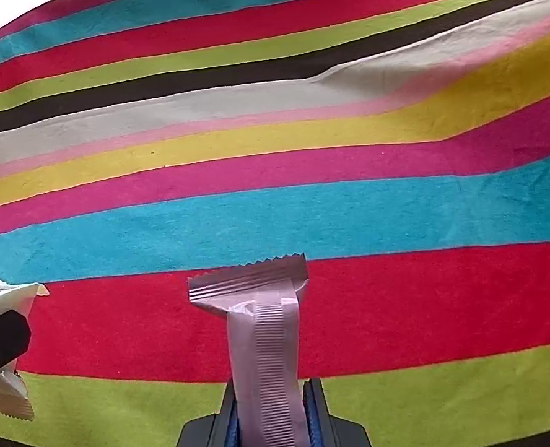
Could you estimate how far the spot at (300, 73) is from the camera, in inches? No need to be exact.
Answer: about 15 inches
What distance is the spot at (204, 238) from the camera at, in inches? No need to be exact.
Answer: about 9 inches
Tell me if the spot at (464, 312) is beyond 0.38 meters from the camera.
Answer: no
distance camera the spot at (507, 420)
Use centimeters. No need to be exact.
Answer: about 13 centimeters
